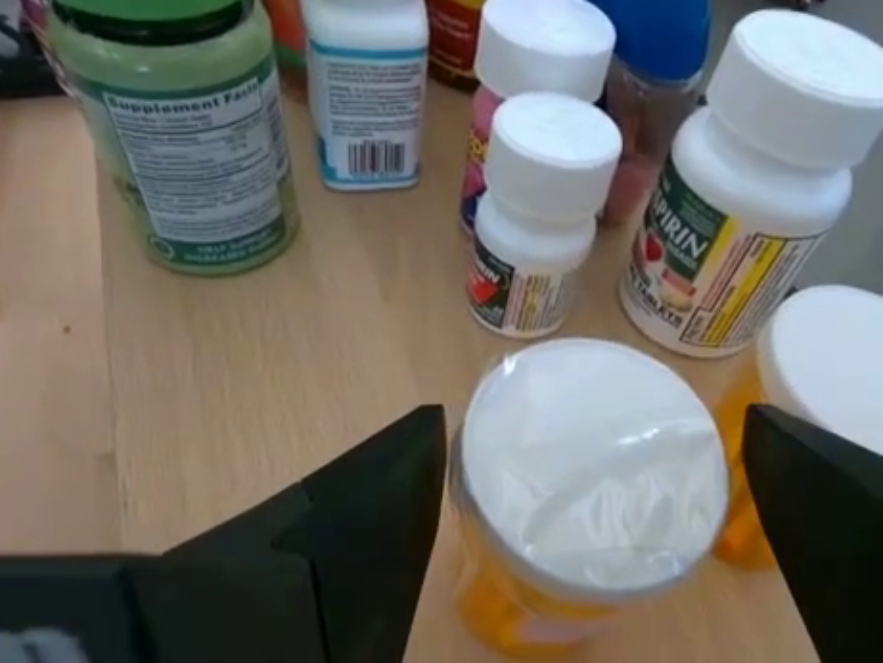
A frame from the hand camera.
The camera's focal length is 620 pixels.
After going 2.8 inches forward, am I still short of the white bottle @ (362, 8)? True or false?

True

What's the camera depth reading for the white cap @ (805, 94)?

5.2 inches

Please state the horizontal and vertical adjustment that aligns the gripper's axis with the white bottle @ (362, 8).

Left: 2.3 inches, up: 3.1 inches

Up or down in my own frame, to aim at the white cap @ (805, 94)?

Up

